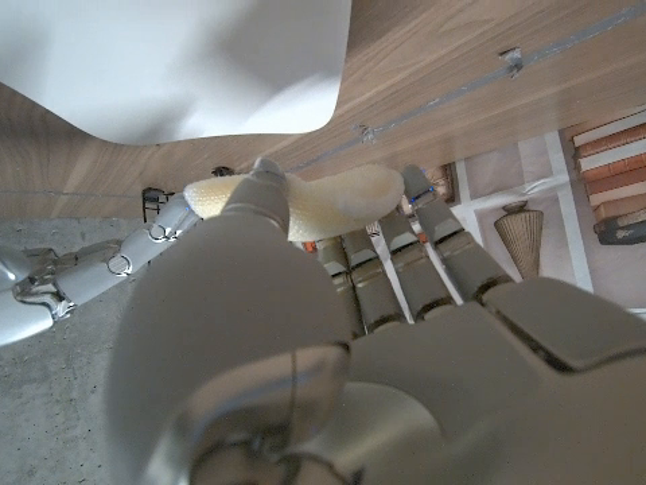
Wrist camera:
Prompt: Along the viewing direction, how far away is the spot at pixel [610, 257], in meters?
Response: The spot at pixel [610, 257] appears at a camera distance of 0.399 meters.

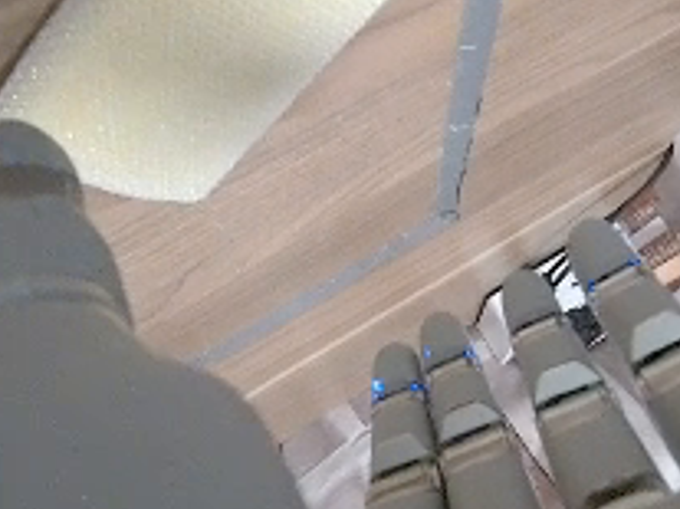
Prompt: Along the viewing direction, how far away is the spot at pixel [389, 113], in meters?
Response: The spot at pixel [389, 113] appears at a camera distance of 0.303 meters.

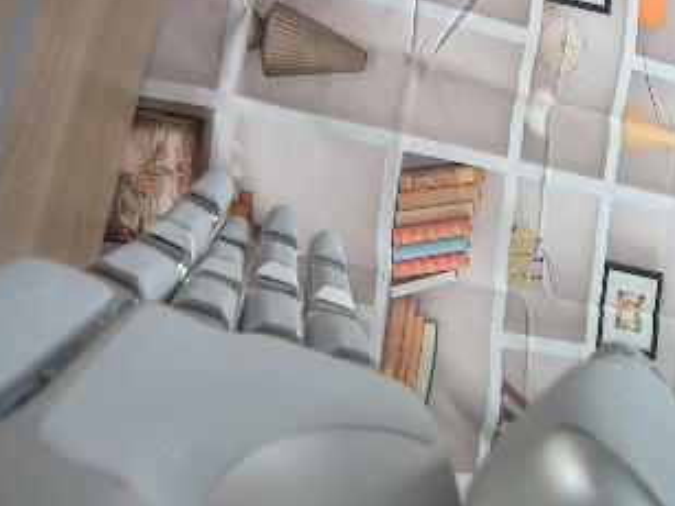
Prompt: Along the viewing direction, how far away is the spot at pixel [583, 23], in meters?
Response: The spot at pixel [583, 23] appears at a camera distance of 0.604 meters.

